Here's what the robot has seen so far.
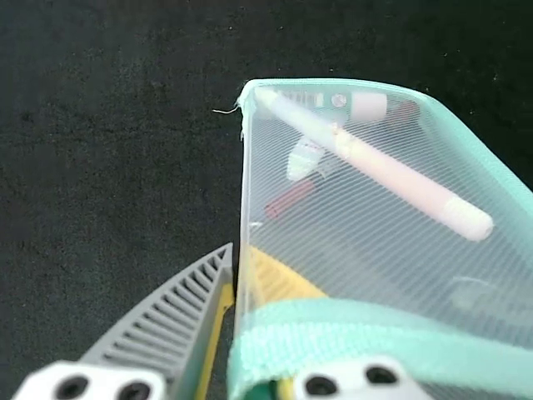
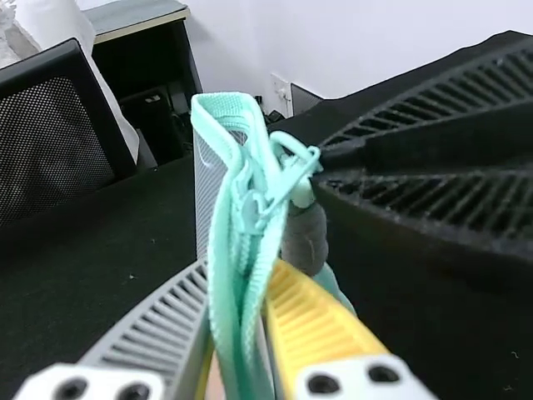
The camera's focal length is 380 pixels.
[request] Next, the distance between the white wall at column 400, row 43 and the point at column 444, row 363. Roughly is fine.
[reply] 87 cm.
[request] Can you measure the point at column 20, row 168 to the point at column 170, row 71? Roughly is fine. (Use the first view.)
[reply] 15 cm.
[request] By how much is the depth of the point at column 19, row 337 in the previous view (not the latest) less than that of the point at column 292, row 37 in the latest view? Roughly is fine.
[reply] 109 cm.
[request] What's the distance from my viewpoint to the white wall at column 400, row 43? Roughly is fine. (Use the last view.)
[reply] 94 cm.
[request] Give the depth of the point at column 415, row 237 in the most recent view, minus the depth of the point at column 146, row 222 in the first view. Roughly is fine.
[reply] -22 cm.
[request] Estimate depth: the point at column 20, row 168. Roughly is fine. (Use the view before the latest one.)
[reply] 31 cm.
